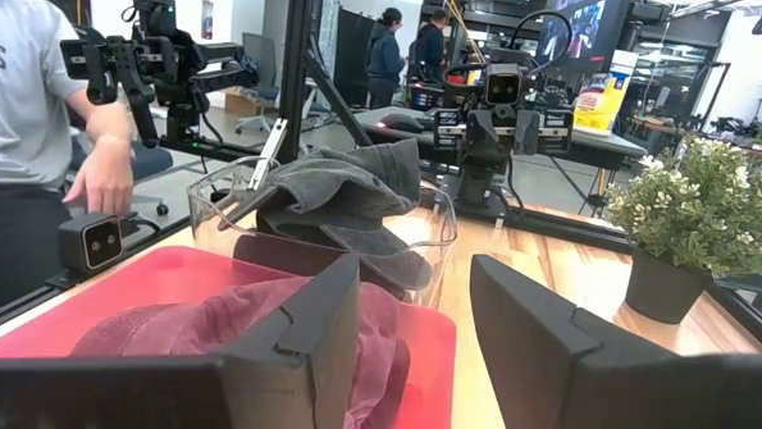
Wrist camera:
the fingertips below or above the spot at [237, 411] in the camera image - above
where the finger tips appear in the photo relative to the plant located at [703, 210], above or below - below
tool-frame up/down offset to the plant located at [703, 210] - 0.102 m down
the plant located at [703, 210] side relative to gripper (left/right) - right
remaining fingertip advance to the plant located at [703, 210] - 0.295 m
